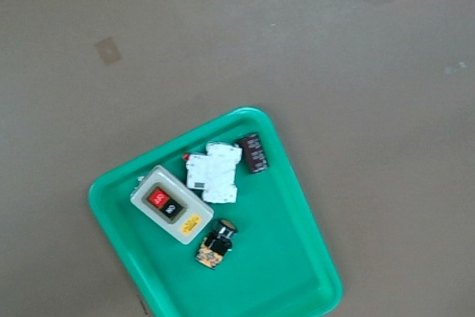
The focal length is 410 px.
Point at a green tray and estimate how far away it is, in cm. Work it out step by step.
Position in the image: (276, 282)
Edges: (136, 283), (304, 198)
Size in pixels = sqrt((304 - 136)**2 + (283 - 198)**2) = 188 px
Physical size ~ 26.4 cm
Distance from the camera = focal length * physical size / size in pixels = 410 * 26.4 / 188 = 57.6 cm
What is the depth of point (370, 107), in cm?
57.4
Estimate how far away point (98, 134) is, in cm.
54.0
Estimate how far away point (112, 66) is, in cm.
52.1
